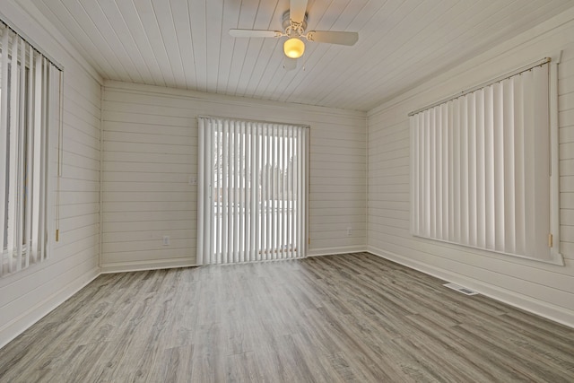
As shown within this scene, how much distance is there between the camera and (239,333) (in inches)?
81.1

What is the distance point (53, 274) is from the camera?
249 cm

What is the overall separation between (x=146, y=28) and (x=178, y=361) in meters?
2.79

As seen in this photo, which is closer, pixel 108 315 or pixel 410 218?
pixel 108 315

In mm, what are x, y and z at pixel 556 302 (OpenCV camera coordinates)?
(2346, 968, 2236)

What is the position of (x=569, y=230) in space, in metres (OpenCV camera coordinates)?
(2.40, 0.33, 2.18)

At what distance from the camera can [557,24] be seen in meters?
2.22

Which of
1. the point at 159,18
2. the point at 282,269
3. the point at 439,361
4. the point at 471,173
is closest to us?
the point at 439,361

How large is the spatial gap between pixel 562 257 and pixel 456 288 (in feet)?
3.39

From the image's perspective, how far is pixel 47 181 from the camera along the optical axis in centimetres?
232

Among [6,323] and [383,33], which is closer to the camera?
[6,323]

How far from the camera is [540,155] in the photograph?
2.33 m

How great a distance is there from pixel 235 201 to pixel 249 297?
5.39 feet

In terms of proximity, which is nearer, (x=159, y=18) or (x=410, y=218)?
(x=159, y=18)

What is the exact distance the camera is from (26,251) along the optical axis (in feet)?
6.63

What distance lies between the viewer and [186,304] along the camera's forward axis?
8.46ft

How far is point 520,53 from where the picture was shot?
8.17 ft

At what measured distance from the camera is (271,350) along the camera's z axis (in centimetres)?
184

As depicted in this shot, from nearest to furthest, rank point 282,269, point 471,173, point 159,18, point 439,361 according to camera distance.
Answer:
point 439,361, point 159,18, point 471,173, point 282,269

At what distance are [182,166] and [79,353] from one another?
257 cm

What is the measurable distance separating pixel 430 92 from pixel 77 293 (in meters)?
4.99

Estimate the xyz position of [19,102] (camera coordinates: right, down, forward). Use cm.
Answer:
(-204, -68, 196)

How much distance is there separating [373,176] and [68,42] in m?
4.52
